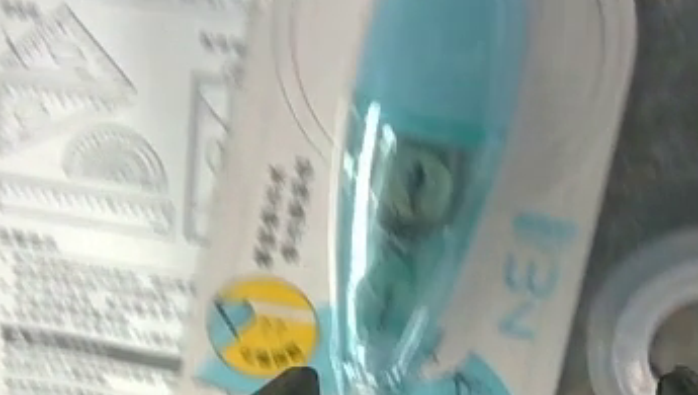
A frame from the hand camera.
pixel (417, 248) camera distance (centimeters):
16.1
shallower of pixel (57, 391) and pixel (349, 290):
pixel (349, 290)
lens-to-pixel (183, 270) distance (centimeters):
18.8
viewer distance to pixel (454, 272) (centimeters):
16.2
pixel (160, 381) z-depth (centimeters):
19.6
